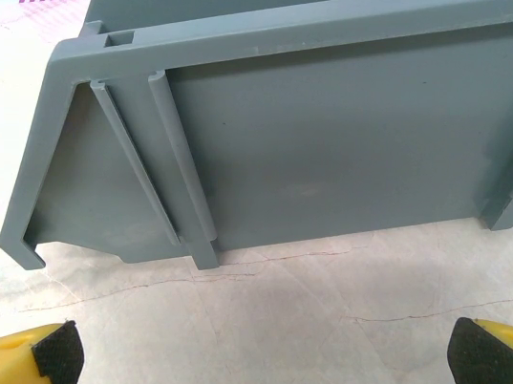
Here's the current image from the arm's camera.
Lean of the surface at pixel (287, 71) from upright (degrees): 1°
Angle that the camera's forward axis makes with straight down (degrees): 40°
